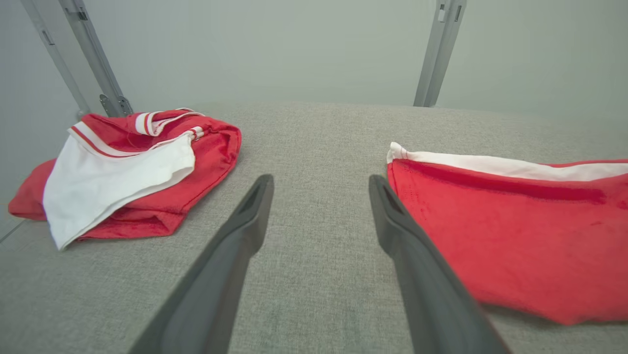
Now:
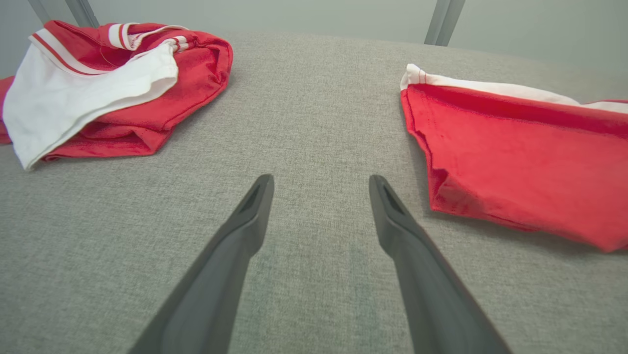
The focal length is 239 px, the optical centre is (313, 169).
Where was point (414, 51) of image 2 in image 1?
[402, 118]
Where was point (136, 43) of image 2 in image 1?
[159, 129]
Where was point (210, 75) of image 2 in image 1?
[221, 158]
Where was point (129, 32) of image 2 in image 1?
[153, 120]
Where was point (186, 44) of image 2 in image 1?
[202, 132]
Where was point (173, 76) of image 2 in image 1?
[191, 166]
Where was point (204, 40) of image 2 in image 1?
[217, 126]
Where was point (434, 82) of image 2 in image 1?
[415, 159]
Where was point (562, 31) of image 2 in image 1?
[544, 79]
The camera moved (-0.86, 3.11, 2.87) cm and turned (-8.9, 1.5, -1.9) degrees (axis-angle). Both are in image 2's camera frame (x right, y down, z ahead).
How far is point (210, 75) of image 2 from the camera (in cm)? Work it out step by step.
Match in image 1: (221, 158)
Lens distortion: small
Corrected for the turn = (221, 158) rotated by (8.9, -1.5, 1.9) degrees = (213, 117)
Shift in y = 117 − 75 = 42 px
Pixels from centre = 117 − 169 = -52 px
Depth = (focal length × move down − pixels from centre × move ahead) ÷ shift = (239 × 3.11 − (-52) × 2.87) ÷ 42 = (743.29 − (-149.24)) ÷ 42 = 892.53 ÷ 42 = 21.3 cm
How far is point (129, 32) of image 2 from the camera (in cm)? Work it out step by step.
Match in image 1: (153, 120)
Lens distortion: too large to triangulate
Depth by eye ≈ 22.5 cm
